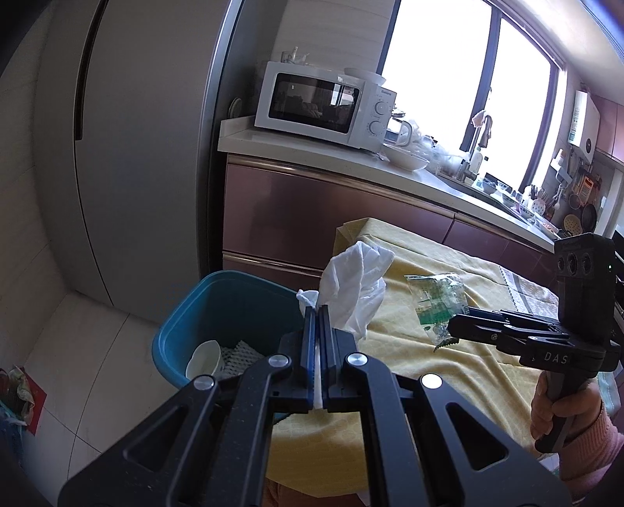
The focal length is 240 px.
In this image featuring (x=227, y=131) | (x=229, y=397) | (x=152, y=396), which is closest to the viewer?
(x=229, y=397)

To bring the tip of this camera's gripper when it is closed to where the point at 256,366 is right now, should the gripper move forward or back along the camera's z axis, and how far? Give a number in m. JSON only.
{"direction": "back", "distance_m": 0.056}

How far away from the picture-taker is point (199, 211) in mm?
600

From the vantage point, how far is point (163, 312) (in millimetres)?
802

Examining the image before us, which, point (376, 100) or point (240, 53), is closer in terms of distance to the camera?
point (240, 53)

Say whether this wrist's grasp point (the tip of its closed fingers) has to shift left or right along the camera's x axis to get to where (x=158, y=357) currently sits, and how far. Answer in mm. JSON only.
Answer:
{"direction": "left", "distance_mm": 174}

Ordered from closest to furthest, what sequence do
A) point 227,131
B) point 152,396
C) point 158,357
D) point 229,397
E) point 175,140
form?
point 229,397 < point 158,357 < point 175,140 < point 227,131 < point 152,396

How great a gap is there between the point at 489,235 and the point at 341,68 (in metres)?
0.964

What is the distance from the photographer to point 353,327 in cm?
14.2

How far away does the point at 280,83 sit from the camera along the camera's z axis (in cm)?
64.2

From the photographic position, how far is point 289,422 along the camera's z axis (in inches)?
6.87

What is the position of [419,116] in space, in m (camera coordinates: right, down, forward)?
(0.578, -0.752, 1.088)

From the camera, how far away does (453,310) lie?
17.6 cm

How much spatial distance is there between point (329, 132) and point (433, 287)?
2.256 feet

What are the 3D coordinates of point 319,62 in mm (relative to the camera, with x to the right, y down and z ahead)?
(21, -879, 858)

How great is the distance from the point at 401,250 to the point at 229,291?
311mm

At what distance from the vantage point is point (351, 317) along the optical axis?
0.141 meters

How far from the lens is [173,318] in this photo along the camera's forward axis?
262 millimetres

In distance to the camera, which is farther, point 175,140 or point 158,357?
point 175,140

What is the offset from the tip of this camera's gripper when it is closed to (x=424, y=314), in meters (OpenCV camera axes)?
(0.093, 0.018, 0.054)

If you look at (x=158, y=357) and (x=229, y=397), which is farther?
(x=158, y=357)

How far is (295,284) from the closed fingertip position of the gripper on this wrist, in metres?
0.713

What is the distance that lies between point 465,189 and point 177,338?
1.374 m

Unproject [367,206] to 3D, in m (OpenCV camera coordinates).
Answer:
(0.151, -0.131, 0.672)

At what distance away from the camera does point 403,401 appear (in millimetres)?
64

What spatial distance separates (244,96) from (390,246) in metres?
0.672

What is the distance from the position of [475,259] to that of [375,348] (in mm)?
408
